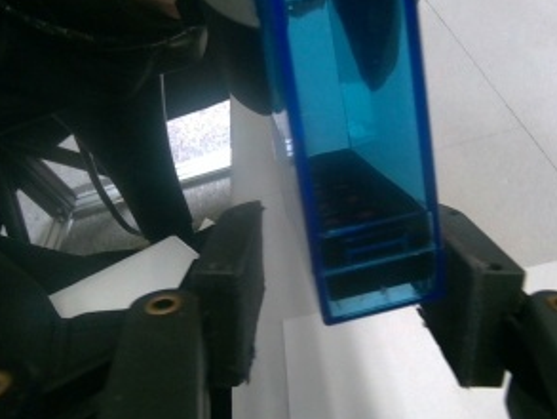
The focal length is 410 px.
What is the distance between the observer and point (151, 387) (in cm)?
5.6

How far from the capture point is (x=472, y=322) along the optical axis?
0.07 metres

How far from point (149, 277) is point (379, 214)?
0.27 metres

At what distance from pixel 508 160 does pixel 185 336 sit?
23.8 centimetres

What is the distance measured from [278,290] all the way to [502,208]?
5.23 inches

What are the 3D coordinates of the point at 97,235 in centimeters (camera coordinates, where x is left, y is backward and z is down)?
(60.1, -141.4, 8.6)

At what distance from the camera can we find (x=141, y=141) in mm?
404

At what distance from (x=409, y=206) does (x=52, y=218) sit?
5.277ft

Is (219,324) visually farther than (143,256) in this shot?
No

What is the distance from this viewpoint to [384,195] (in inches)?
3.18

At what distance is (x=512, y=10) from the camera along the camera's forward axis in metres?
0.33

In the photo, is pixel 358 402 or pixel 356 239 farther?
pixel 358 402

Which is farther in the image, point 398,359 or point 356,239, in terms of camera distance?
point 398,359

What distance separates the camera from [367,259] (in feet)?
0.25

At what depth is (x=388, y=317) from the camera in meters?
0.20

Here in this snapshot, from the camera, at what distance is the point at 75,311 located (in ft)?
0.94

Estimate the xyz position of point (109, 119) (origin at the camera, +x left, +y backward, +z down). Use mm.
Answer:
(149, -374, -80)

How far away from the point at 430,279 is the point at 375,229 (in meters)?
0.01

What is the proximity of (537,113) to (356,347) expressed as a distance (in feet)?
0.63

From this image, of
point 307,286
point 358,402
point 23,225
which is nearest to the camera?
point 358,402

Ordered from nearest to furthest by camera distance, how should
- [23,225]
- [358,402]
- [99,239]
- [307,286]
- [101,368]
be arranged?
[101,368] → [358,402] → [307,286] → [23,225] → [99,239]

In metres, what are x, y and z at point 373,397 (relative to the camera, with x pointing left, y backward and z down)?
(-0.043, -0.183, 0.084)

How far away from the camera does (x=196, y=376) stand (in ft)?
0.19
